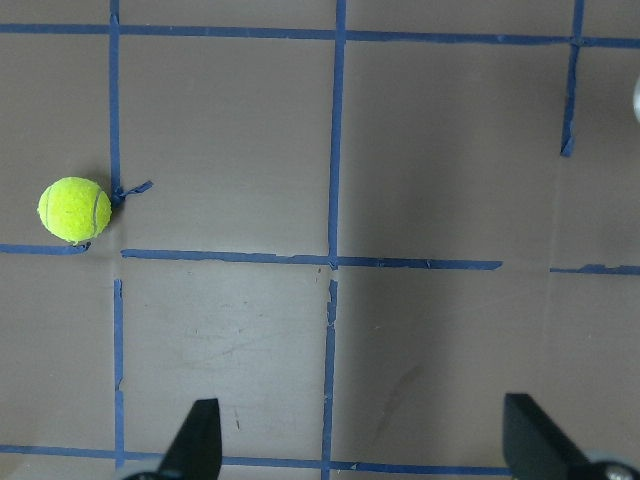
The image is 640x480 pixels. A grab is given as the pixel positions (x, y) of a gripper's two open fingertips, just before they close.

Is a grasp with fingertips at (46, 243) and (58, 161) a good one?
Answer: No

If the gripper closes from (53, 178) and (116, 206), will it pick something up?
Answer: Yes

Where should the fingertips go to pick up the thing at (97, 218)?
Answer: [[73, 167], [84, 250]]

